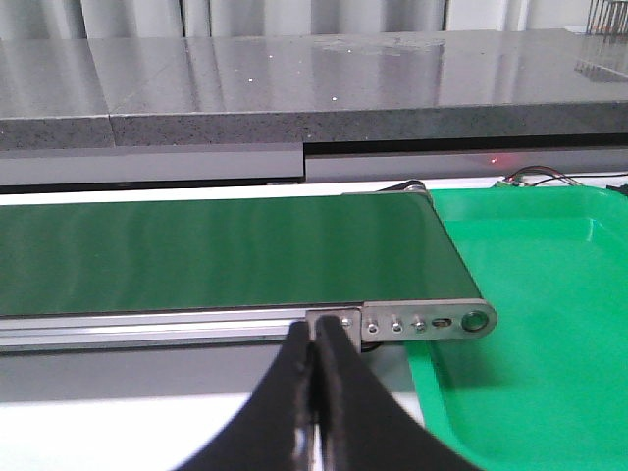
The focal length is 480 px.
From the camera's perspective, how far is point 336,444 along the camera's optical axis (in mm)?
68

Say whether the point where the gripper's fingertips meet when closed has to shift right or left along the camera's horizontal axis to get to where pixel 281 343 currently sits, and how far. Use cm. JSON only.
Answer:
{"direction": "left", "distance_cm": 2.4}

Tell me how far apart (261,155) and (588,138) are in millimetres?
404

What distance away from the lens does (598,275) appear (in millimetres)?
422

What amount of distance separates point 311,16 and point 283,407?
3.553ft

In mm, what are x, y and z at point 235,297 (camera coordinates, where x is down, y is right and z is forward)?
(46, -46, 299)

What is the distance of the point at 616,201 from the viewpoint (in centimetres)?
48.0

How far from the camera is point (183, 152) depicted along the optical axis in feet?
1.911

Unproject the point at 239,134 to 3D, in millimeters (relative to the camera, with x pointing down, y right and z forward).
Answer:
(-104, -83, 562)

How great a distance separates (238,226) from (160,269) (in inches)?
2.91

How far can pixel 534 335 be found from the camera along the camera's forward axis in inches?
14.05

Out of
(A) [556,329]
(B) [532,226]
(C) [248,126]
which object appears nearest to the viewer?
(A) [556,329]

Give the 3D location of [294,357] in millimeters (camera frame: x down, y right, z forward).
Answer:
(26, -3, 93)

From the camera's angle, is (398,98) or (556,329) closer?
(556,329)

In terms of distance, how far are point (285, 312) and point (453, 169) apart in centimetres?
39.6

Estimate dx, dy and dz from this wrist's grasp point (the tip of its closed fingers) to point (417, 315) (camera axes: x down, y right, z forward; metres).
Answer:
(0.023, 0.061, 0.173)

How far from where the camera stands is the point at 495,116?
1.844ft

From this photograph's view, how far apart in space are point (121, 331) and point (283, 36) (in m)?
0.854

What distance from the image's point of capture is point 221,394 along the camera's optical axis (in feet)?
1.054

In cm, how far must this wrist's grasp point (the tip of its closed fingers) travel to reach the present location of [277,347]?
25.0

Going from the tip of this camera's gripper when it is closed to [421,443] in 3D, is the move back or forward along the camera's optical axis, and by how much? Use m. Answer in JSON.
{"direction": "back", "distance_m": 0.050}

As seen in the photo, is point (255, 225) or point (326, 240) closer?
point (326, 240)

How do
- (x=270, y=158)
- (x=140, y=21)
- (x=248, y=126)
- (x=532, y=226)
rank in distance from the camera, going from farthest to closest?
(x=140, y=21) > (x=270, y=158) > (x=248, y=126) > (x=532, y=226)

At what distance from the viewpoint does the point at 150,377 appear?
0.336 m

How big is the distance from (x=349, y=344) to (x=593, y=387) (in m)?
0.288

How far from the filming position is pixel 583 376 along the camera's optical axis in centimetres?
32.2

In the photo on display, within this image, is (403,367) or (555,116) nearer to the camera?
(403,367)
